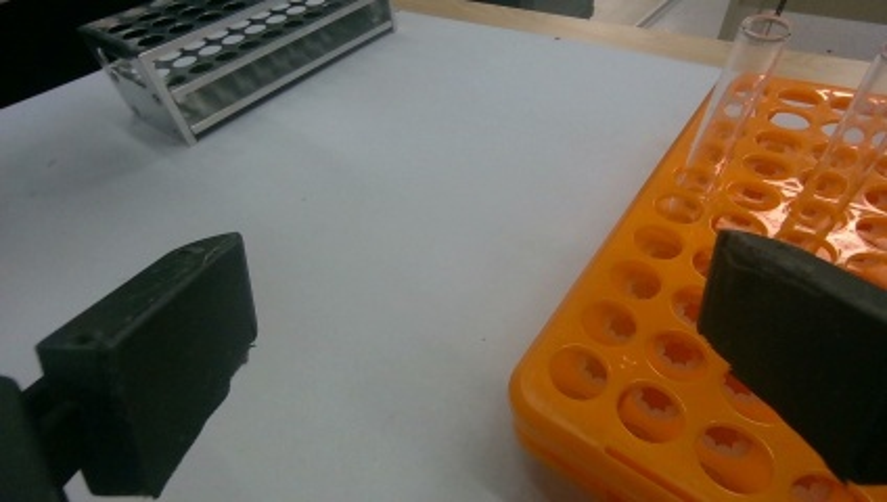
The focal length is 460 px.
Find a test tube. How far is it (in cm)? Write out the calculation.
Location: (764, 30)
Opposite edges: (711, 93), (751, 112)
Span in pixels = √((751 − 711)² + (112 − 93)²) = 44 px
Real span ≈ 1.5 cm
Depth = focal length × real span / span in pixels = 460 × 1.5 / 44 = 15.7 cm
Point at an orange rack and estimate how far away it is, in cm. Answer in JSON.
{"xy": [639, 415], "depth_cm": 13.6}
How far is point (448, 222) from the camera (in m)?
0.268
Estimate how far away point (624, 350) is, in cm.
14.8
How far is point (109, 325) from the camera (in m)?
0.057
